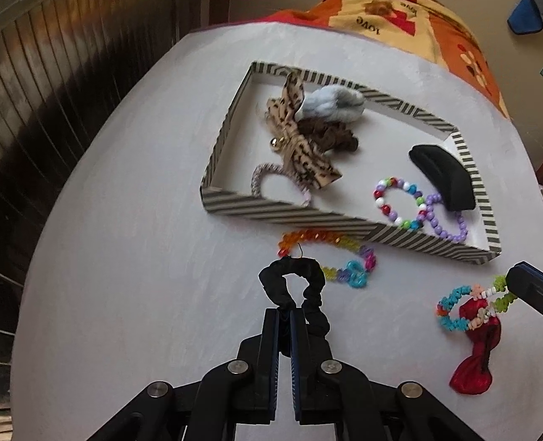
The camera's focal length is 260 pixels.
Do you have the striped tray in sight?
Yep
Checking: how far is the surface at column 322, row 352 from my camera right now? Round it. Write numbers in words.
Eight centimetres
